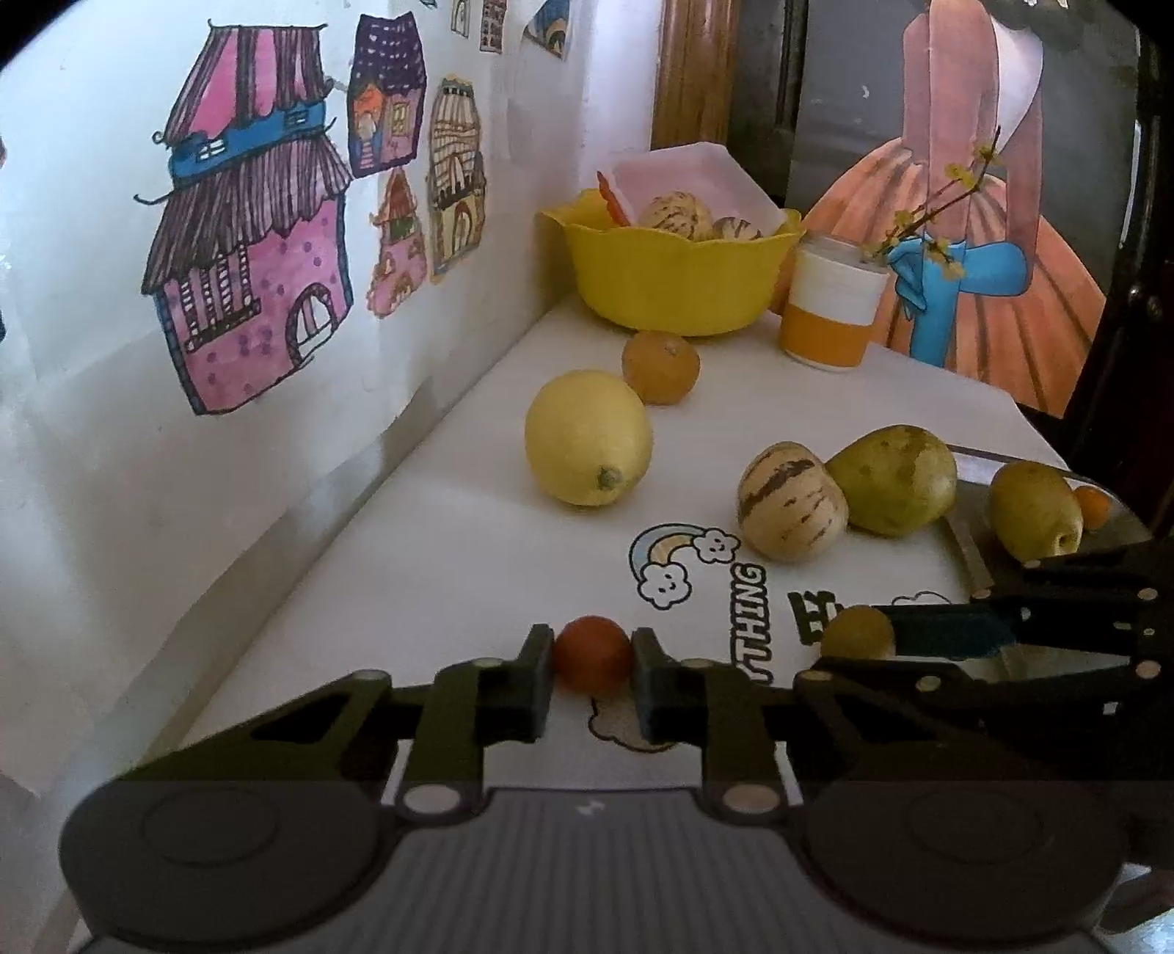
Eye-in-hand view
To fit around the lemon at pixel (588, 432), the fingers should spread 5.1 cm.
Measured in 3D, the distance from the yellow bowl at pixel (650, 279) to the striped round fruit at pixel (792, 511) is 23.7 cm.
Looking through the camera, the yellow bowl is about 36.0 cm away.
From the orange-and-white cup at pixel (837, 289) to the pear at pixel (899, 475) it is 22.8 cm.
